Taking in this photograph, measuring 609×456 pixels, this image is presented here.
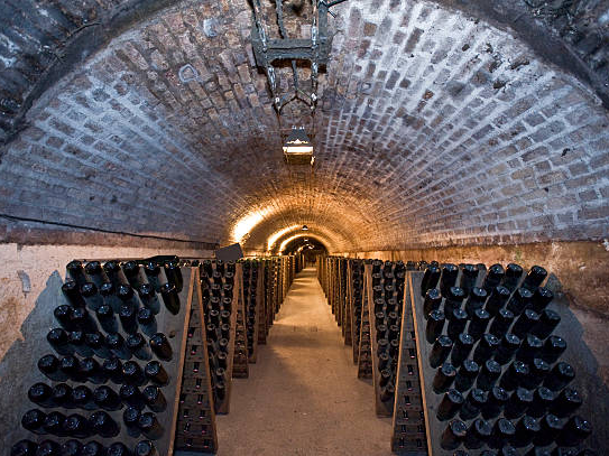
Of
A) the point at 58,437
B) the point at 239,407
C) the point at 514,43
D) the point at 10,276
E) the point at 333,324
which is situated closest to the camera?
the point at 58,437

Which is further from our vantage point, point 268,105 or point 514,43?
point 268,105

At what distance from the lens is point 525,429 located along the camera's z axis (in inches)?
62.3

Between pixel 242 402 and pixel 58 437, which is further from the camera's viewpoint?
pixel 242 402

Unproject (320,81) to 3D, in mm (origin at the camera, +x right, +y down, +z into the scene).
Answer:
(147, -1393, 2972)

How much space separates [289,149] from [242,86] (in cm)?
108

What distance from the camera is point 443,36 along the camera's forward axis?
7.27 feet

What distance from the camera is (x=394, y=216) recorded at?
6.41 m

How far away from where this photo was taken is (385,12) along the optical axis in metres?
2.12

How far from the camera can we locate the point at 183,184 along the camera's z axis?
4.69 meters

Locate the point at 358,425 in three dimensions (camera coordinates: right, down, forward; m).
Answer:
(0.48, 1.78, 2.82)

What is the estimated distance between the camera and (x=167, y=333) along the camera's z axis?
1968mm

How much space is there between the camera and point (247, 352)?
3736 mm

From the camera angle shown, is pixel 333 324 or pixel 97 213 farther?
pixel 333 324

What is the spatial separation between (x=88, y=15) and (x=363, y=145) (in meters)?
3.23

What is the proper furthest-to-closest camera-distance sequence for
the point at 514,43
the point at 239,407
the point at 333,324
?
1. the point at 333,324
2. the point at 239,407
3. the point at 514,43

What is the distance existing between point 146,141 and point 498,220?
4.03m

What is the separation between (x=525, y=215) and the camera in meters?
3.17

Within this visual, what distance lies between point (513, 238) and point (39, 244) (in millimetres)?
4765

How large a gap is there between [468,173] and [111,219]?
172 inches

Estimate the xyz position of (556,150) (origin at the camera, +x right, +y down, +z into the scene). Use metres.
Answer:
(2.04, -0.63, 2.55)

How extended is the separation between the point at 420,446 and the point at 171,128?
373 centimetres

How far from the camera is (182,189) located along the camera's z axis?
189 inches
